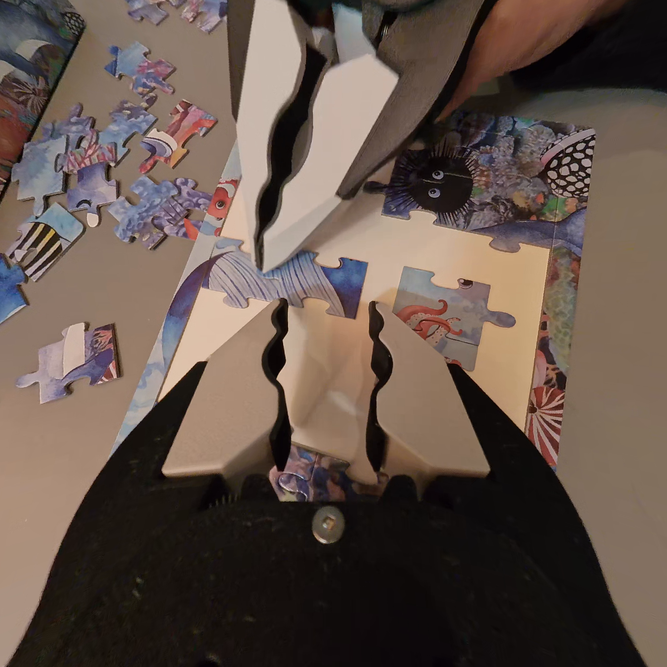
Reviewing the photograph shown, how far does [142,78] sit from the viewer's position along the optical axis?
0.208 m

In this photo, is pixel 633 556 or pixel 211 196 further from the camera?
pixel 211 196

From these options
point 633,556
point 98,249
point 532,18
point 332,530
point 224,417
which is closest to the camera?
point 332,530

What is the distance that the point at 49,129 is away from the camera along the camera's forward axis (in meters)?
0.203

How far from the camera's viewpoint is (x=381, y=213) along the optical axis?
6.57 inches

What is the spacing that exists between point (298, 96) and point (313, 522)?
13.8 centimetres

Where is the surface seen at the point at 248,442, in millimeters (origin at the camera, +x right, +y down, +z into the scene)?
(-21, 26, 68)

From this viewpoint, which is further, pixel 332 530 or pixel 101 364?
pixel 101 364

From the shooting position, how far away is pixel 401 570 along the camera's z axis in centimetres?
4.5

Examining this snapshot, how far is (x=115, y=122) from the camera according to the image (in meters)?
0.201

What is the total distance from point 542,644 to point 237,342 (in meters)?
0.099

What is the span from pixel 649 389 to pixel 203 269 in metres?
0.243

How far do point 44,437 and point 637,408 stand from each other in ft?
1.012

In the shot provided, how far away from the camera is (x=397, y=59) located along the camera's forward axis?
3.46 inches

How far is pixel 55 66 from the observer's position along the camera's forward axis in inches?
8.37

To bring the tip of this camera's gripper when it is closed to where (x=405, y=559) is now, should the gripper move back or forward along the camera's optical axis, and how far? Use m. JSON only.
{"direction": "back", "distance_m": 0.107}

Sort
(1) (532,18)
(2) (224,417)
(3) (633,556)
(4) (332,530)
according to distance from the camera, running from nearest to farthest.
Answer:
(4) (332,530) → (2) (224,417) → (1) (532,18) → (3) (633,556)

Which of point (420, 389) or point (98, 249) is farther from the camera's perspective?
point (98, 249)

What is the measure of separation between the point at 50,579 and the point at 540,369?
17.9 cm

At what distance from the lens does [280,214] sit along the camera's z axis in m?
0.128

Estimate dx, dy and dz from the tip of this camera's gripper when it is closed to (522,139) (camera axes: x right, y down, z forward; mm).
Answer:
(114, -103, 16)

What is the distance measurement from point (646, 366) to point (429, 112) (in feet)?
0.514

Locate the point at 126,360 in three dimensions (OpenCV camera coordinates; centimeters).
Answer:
(-12.1, 1.6, 16.3)

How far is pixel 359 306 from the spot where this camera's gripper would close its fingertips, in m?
0.015

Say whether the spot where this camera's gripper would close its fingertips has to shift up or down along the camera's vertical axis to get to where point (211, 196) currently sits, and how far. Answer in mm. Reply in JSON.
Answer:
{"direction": "up", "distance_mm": 75}

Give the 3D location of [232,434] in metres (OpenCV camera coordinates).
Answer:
(-0.025, 0.025, 0.070)

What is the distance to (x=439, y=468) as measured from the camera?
0.063 m
